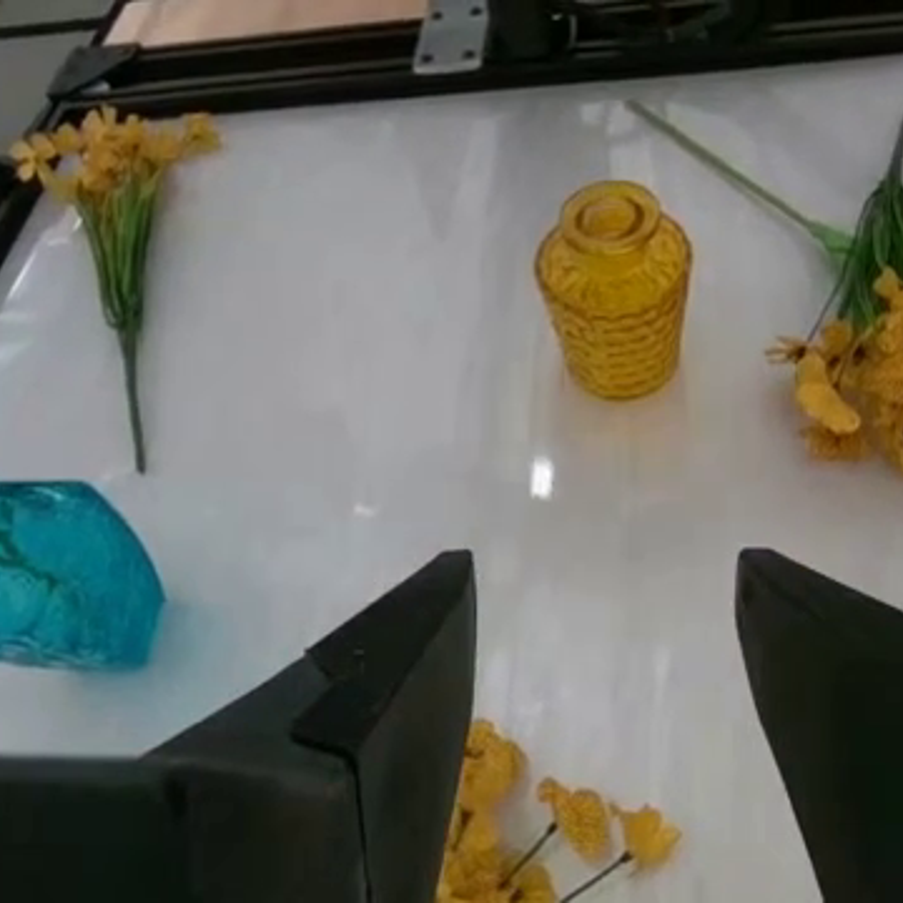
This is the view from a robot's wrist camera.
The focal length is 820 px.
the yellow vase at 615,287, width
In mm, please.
I'd put it at 66 millimetres.
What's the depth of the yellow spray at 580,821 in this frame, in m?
About 0.30 metres from the camera.
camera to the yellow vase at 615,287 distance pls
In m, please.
It's roughly 0.36 metres from the lens.
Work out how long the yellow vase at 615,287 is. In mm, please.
I make the yellow vase at 615,287 about 109 millimetres.
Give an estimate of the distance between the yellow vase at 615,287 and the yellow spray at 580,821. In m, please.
I'd say 0.22 metres.
